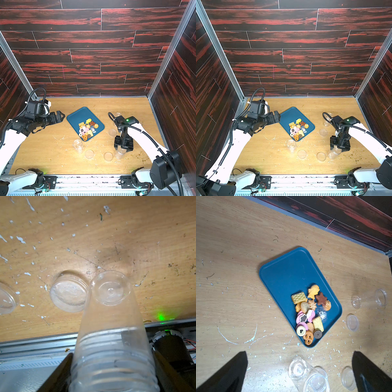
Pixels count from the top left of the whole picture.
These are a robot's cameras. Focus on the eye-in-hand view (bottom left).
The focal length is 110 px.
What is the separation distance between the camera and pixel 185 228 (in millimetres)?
132

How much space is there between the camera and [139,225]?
0.451 feet

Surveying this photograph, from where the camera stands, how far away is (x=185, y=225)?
0.130 meters

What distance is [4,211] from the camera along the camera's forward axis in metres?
0.150

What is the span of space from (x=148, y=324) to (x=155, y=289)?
0.086m

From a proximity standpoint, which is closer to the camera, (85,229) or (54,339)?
(85,229)

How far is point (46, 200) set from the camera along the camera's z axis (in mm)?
137

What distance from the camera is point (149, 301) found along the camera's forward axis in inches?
8.05

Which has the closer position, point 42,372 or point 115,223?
point 115,223

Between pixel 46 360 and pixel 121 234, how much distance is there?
38.4 cm

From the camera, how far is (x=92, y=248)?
16.2 cm

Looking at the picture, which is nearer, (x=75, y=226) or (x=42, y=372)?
(x=75, y=226)

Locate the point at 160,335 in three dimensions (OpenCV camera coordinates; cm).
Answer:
(13.4, 8.3, 22.9)

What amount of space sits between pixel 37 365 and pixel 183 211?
19.44 inches

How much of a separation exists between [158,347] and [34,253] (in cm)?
27.1

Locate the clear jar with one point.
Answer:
(112, 333)

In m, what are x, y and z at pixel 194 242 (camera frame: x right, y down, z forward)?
(0.132, -0.065, 0.139)

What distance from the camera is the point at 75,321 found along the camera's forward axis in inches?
10.12
